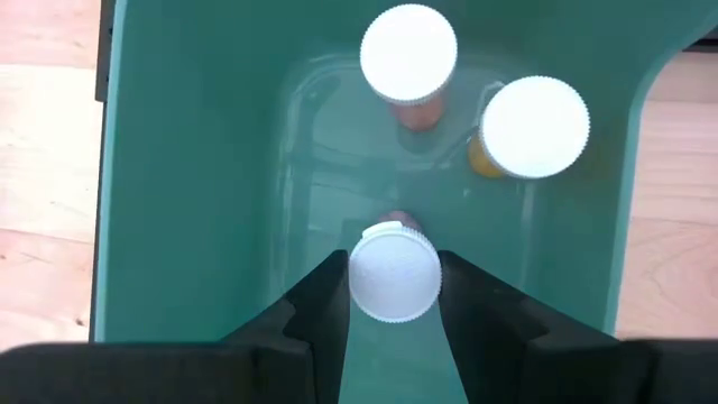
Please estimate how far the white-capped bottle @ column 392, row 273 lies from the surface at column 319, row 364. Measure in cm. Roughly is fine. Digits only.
4
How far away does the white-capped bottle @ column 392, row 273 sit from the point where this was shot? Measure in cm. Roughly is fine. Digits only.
10
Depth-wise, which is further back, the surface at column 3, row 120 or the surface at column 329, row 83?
surface at column 3, row 120
